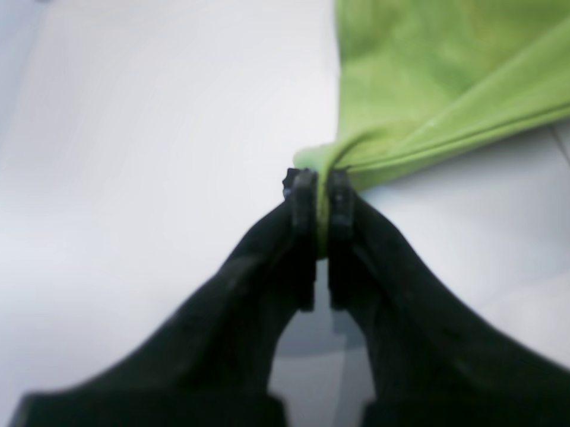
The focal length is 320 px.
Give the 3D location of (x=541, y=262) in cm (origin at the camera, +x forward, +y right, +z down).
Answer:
(16.6, 14.6, 2.8)

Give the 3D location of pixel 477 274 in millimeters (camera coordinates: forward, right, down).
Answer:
(177, 113, 36)

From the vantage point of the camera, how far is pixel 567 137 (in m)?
0.175

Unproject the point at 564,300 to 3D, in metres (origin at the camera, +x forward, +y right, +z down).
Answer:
(0.158, 0.154, 0.048)

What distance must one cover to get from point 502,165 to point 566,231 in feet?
0.170

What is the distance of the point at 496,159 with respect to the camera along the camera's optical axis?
18.5 centimetres

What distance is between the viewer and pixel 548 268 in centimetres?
16.4

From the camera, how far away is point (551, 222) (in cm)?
16.8

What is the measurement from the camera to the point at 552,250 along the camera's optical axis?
165 millimetres

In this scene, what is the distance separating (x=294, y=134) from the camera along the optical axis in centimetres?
23.7

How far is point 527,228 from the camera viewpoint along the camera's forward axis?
0.563 ft

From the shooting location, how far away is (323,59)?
24.3 cm

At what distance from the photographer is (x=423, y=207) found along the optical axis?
0.636 ft
